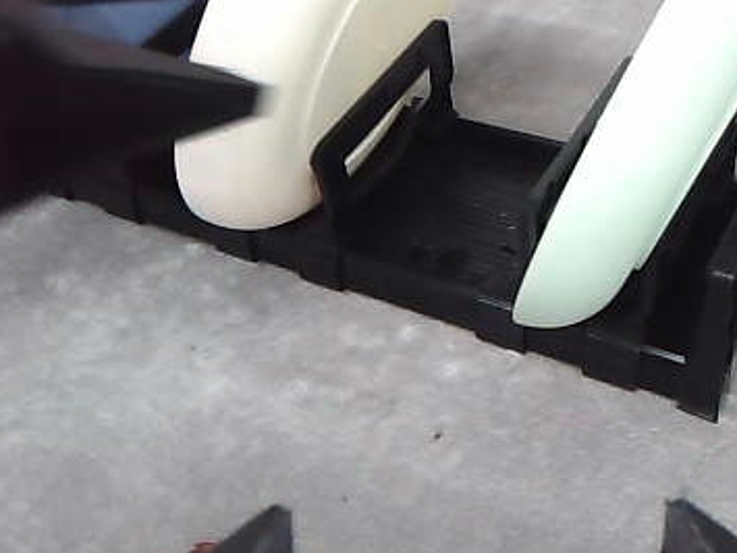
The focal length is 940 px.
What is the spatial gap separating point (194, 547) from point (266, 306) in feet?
0.40

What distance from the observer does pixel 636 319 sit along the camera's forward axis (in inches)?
13.48

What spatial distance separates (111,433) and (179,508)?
5.2cm

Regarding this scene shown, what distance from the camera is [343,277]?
1.391 ft

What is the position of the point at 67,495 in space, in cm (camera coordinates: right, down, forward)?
(-11.7, 8.6, 38.1)

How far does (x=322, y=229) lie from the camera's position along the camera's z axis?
418mm

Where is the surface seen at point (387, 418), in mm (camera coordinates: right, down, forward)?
(7, 57, 375)

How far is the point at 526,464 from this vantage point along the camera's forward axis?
34.7 cm

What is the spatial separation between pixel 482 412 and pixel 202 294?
151mm

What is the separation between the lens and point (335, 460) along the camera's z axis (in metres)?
0.37

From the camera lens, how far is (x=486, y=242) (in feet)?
1.40

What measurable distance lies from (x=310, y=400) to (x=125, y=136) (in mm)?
161

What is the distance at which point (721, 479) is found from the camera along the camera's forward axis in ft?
1.07

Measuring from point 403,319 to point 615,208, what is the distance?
16.4 centimetres

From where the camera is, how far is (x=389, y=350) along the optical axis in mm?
400

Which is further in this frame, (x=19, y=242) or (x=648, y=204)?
(x=19, y=242)

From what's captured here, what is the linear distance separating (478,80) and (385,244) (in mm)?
139

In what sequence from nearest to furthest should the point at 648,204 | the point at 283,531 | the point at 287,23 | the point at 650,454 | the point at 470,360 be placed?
the point at 283,531
the point at 648,204
the point at 287,23
the point at 650,454
the point at 470,360

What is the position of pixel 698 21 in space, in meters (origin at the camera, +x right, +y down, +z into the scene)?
(0.084, -0.065, 0.235)

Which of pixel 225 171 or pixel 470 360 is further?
pixel 470 360

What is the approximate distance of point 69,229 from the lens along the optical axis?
19.54 inches

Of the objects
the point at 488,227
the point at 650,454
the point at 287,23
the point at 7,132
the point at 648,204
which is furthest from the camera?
the point at 488,227

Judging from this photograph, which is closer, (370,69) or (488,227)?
(370,69)
